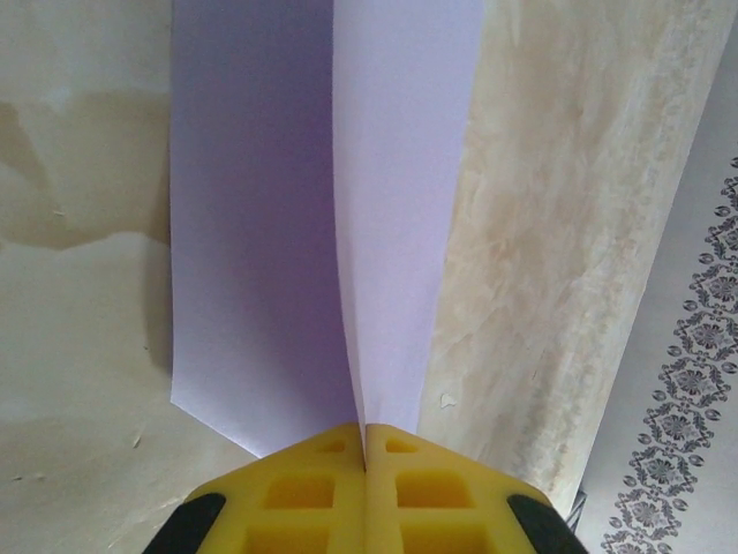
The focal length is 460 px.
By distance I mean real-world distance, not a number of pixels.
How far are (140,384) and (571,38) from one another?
21.1 centimetres

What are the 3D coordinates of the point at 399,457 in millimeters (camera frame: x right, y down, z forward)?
(6, 29, 75)

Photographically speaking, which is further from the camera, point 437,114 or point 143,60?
point 437,114

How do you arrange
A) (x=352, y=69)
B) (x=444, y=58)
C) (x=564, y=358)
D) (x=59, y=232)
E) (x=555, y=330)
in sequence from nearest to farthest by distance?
(x=59, y=232) < (x=352, y=69) < (x=444, y=58) < (x=555, y=330) < (x=564, y=358)

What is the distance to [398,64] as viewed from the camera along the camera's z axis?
0.118 meters

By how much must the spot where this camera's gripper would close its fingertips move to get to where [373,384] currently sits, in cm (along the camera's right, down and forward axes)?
(0.3, -0.1, 5.0)

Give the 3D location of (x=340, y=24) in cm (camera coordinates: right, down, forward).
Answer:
(-0.5, -5.7, 10.0)

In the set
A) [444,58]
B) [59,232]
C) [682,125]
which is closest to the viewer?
[59,232]

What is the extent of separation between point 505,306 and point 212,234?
0.163m

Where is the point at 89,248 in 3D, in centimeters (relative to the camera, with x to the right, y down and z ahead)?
(-4.5, -0.5, 7.5)

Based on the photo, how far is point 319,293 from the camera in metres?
0.116

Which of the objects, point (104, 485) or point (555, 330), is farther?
point (555, 330)

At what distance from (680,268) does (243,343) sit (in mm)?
628

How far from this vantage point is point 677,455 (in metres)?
0.551

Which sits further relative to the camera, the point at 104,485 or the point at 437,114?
the point at 437,114

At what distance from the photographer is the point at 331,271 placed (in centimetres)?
11.8

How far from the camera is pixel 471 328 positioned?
0.639 ft

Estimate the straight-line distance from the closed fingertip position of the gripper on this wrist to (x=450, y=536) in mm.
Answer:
36

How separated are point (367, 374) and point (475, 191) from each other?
0.257 feet

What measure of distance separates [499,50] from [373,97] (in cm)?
6.8

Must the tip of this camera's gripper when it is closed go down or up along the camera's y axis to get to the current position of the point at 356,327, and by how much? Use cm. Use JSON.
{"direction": "up", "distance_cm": 2.1}

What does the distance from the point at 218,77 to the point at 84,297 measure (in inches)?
1.79

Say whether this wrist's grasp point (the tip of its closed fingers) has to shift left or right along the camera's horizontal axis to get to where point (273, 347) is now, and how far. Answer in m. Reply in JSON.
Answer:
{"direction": "left", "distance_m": 0.022}

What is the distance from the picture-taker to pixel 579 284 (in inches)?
12.10

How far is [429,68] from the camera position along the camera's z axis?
0.419 ft

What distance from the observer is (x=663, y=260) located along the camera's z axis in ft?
1.882

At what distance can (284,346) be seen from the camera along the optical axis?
111mm
